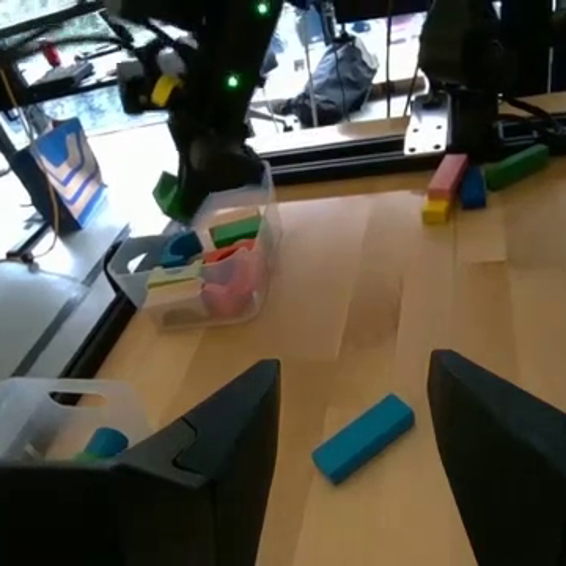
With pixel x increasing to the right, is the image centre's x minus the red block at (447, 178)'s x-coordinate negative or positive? Negative
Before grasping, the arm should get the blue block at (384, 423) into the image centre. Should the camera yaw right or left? Right
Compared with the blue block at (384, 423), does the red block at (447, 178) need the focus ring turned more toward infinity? Yes
